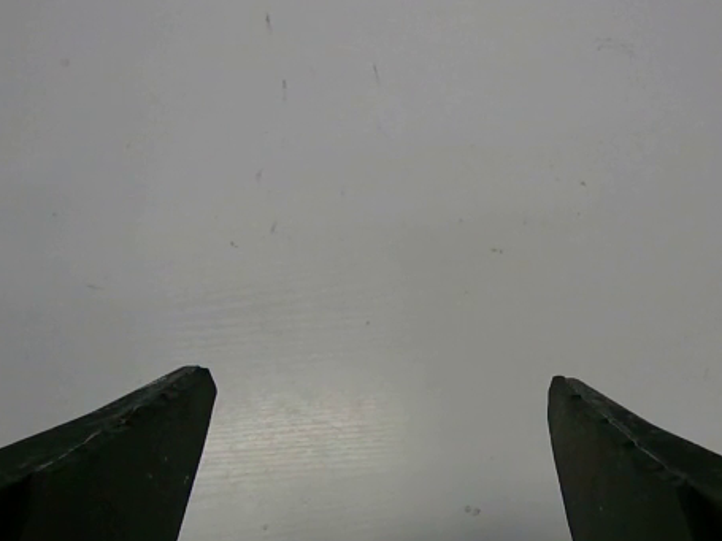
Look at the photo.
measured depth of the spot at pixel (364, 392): 37 cm
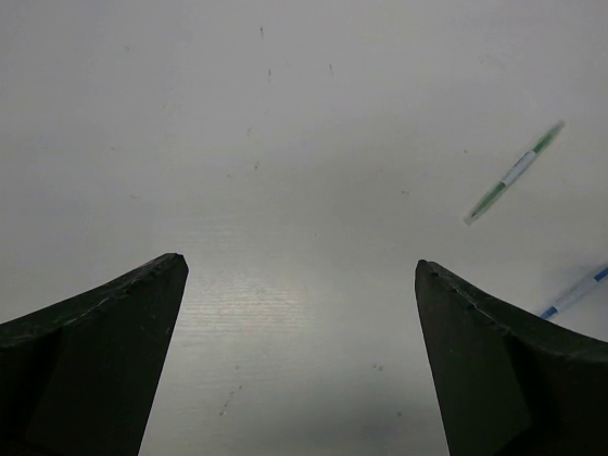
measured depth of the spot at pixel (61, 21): 45 cm
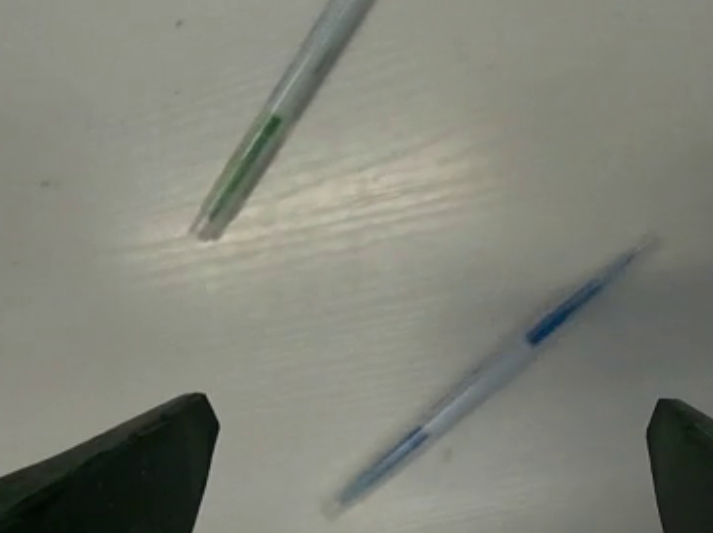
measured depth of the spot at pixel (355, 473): 28 cm
